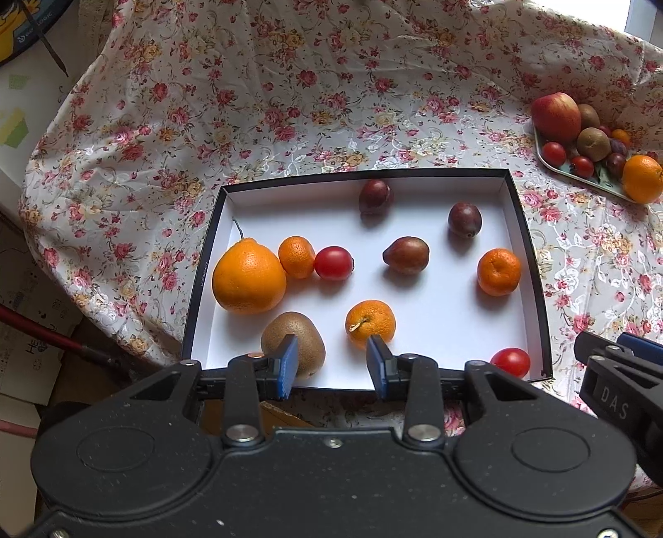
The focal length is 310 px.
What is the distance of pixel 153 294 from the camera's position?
0.346 meters

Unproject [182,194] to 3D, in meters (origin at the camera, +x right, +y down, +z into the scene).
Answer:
(-0.217, -0.107, 0.392)

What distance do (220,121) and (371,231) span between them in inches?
10.54

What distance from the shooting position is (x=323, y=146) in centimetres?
39.6

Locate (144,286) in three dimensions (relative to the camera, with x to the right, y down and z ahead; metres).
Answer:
(-0.253, 0.022, 0.356)

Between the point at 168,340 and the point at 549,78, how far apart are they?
646 mm

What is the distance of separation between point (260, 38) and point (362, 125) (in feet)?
0.626

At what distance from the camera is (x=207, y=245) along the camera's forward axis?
304 mm

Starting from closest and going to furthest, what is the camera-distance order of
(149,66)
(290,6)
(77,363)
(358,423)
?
(358,423) < (149,66) < (290,6) < (77,363)

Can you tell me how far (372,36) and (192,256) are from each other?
14.95 inches

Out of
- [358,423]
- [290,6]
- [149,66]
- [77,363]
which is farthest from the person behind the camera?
[77,363]

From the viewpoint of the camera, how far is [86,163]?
10.40 inches

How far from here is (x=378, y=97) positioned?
38.4cm

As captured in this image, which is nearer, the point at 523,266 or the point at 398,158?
the point at 523,266

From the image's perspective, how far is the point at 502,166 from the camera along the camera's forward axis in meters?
0.327

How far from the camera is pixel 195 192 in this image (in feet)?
1.316

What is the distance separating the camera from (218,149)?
1.305 ft

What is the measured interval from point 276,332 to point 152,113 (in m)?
0.316

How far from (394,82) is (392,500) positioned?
458 mm

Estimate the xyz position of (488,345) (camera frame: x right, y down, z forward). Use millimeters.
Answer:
(134, 66, 242)

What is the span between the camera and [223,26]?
29.4 centimetres

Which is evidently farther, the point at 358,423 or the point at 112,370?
the point at 112,370

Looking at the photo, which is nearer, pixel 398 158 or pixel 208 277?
pixel 208 277
